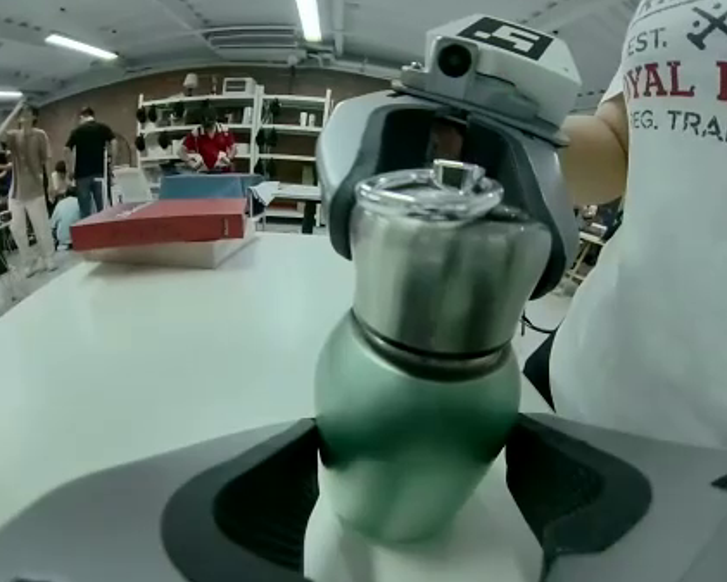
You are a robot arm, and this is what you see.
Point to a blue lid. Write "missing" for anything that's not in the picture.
missing
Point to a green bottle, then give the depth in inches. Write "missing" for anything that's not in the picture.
(417, 422), 2.9 in
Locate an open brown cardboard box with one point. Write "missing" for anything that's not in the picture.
missing
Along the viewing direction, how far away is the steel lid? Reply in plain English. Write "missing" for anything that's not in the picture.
Judging by eye, the steel lid is 2.4 in from the camera.
